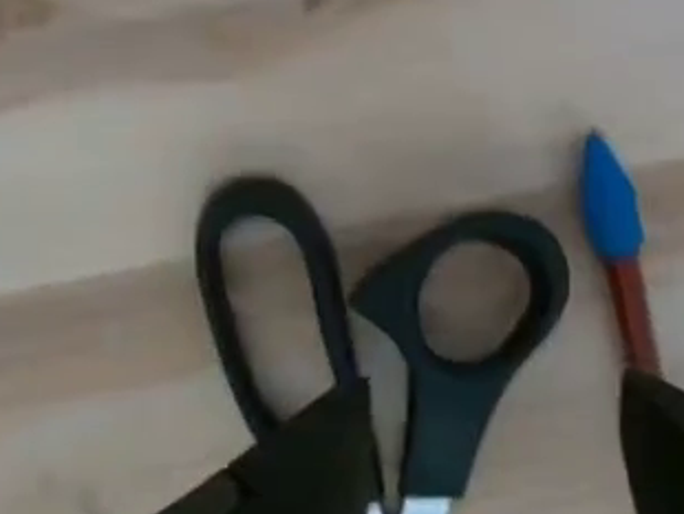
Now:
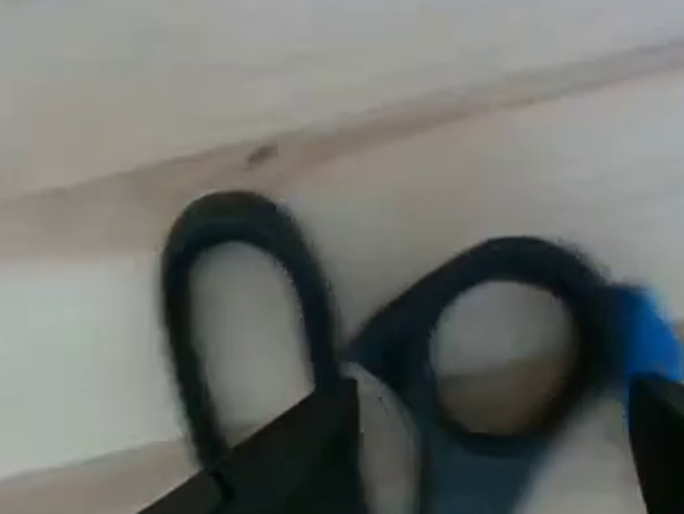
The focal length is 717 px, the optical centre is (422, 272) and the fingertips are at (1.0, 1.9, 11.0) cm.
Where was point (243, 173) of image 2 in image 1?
[300, 16]
